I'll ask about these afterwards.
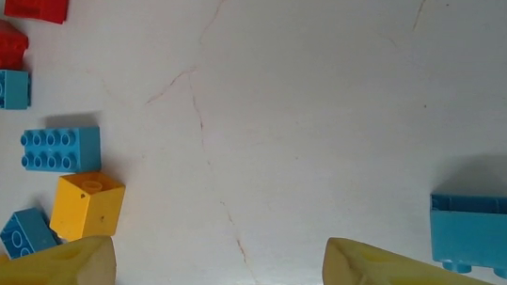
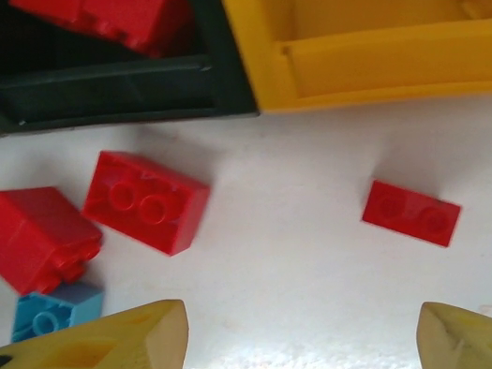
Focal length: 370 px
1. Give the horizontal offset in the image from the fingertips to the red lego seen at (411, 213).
It's 37 mm right.
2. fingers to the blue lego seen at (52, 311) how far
It's 148 mm.
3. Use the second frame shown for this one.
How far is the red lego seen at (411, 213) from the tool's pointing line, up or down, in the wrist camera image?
Nudge it 8 mm up.
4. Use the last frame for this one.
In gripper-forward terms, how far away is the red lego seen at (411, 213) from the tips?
Close to 41 mm.
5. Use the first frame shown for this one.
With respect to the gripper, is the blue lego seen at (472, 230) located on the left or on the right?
Hmm, right.
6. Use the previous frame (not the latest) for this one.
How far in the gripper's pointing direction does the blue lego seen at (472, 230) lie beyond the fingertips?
31 mm in the pointing direction.
